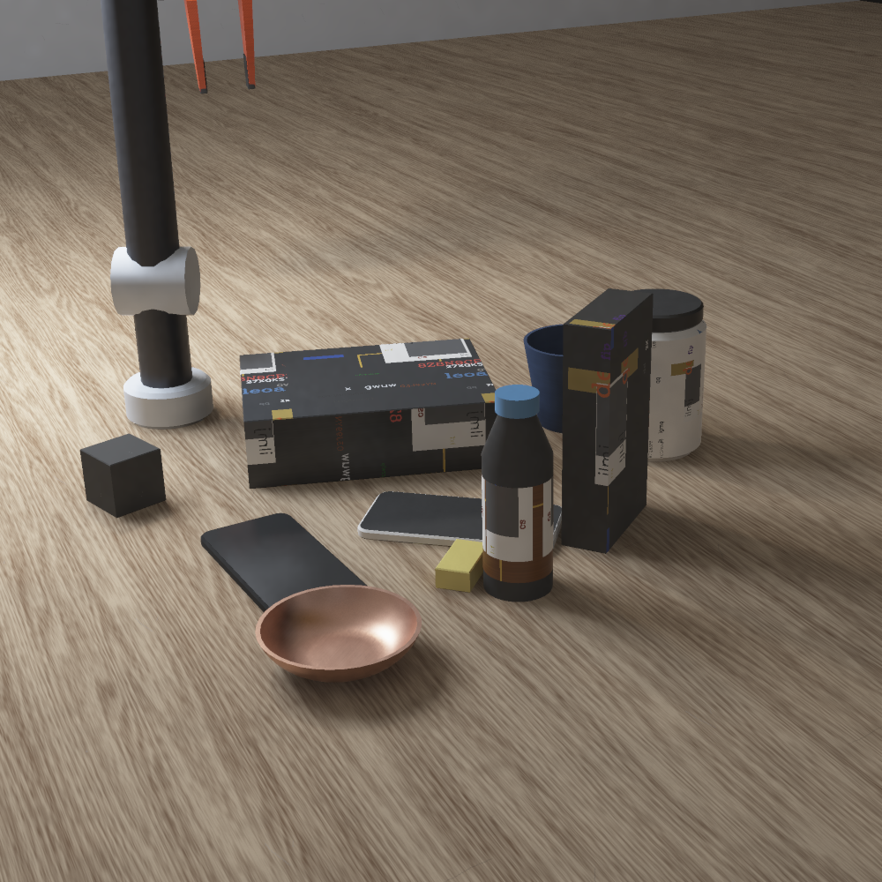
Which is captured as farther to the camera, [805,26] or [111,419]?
[805,26]

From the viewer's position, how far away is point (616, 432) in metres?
1.05

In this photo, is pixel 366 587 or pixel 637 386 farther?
pixel 637 386

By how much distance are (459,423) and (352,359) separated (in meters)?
0.15

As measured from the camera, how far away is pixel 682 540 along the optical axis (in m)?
1.09

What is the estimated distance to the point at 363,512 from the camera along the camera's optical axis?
1.15m

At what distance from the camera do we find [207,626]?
994 mm

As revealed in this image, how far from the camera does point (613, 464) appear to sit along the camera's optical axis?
3.471 feet

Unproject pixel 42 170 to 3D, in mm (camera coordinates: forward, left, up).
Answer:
(2333, 639, 434)

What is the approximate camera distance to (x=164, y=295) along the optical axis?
127.7cm

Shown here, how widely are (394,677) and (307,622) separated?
0.269ft

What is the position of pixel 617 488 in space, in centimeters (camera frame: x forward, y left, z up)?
(107.6, -13.1, -3.5)

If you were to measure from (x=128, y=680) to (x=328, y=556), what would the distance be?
19.1 centimetres

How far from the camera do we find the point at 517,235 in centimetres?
190.2

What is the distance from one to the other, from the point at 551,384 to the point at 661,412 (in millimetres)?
110

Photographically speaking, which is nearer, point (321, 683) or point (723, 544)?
point (321, 683)

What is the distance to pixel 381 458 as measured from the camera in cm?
120.4
